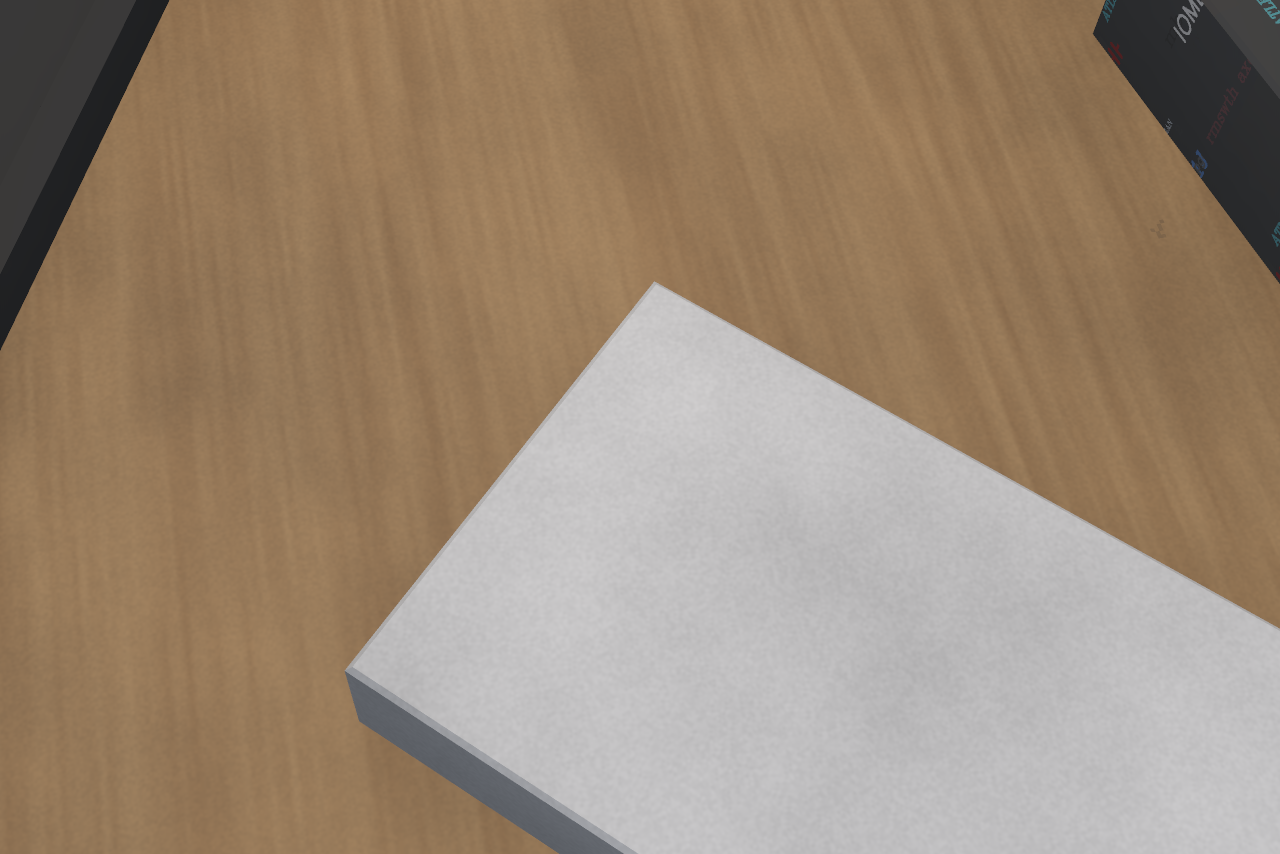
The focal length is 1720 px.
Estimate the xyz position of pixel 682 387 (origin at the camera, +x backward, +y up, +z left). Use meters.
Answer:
(-0.251, 0.006, -0.006)

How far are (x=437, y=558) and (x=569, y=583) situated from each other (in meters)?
0.018

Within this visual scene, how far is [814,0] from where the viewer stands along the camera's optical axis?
1.044 ft

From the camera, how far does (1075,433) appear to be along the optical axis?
274mm

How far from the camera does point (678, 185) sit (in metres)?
0.295

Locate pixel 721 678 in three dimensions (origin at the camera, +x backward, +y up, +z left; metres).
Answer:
(-0.229, -0.033, -0.011)

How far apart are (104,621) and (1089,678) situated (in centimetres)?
14.0

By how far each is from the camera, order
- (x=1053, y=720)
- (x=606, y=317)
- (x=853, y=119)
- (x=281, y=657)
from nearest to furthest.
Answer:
1. (x=1053, y=720)
2. (x=281, y=657)
3. (x=606, y=317)
4. (x=853, y=119)

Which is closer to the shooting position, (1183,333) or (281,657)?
(281,657)

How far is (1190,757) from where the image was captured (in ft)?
0.740

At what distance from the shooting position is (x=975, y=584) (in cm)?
23.7

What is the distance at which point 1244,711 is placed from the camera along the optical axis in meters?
0.229

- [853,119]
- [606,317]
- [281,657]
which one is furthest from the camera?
[853,119]

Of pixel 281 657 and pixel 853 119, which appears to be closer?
pixel 281 657

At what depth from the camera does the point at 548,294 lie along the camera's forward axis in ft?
0.928

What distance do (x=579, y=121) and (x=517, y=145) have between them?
0.012 metres

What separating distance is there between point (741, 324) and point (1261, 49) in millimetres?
94

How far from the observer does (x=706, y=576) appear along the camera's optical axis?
9.29 inches

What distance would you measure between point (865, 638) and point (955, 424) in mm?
54

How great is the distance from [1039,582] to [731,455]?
4.6 cm

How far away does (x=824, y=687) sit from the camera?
0.750 feet

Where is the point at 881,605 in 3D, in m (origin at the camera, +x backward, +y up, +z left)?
(-0.235, -0.024, -0.033)
